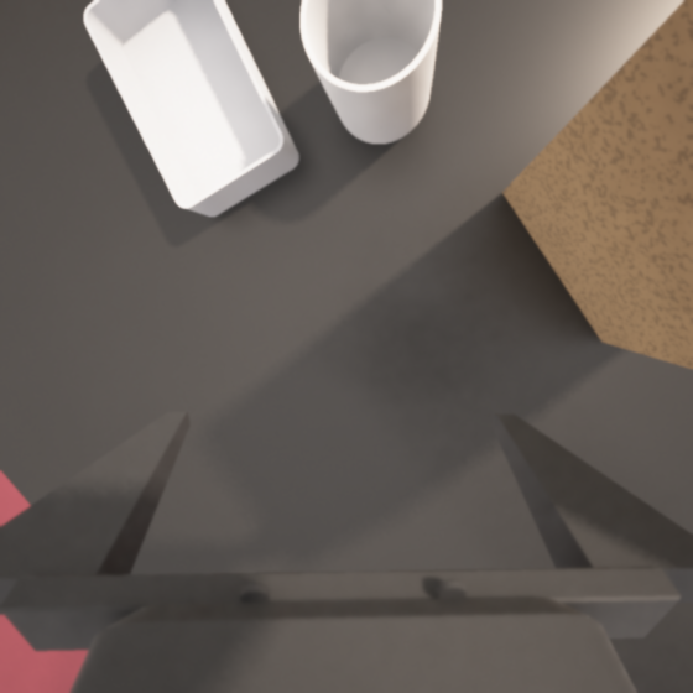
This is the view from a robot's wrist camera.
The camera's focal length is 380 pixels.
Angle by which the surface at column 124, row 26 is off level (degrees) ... 90°
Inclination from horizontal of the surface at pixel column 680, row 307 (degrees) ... 90°
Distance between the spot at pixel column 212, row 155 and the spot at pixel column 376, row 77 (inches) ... 4.4 inches
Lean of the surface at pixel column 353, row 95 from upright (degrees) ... 0°
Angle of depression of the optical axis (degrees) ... 77°
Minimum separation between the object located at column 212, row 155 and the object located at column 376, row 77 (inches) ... 1.2 inches
